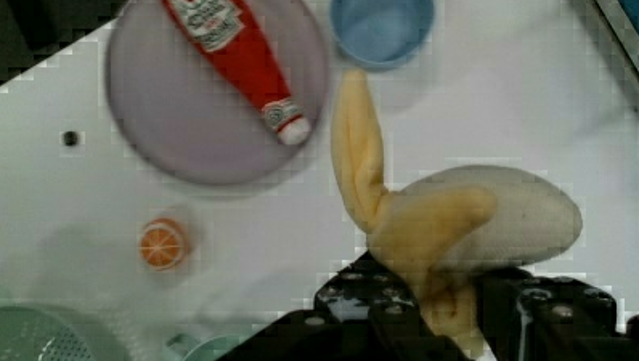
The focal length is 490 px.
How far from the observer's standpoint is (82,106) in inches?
20.85

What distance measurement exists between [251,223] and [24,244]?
243mm

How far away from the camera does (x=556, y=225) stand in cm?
15.0

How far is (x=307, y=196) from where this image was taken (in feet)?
1.79

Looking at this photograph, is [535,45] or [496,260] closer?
[496,260]

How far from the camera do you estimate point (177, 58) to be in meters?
0.52

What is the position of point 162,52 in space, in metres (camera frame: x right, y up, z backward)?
(-0.163, 0.134, -0.520)

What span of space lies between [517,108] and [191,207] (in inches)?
14.78

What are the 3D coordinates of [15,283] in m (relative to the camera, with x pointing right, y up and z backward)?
(-0.329, -0.111, -0.545)

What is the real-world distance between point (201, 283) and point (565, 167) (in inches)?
16.86

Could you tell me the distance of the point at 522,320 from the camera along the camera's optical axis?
4.88 inches

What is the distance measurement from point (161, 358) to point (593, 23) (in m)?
0.61

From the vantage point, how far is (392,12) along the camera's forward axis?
0.54m

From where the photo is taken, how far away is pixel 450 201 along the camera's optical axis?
0.15 m

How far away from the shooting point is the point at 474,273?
150mm

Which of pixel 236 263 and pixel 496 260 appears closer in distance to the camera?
pixel 496 260

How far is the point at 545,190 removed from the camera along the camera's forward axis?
157mm

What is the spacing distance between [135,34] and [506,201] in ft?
1.54

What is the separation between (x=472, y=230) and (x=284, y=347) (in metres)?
0.08

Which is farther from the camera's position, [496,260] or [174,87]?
[174,87]

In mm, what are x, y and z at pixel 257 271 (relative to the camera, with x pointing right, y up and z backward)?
(-69, -102, -556)
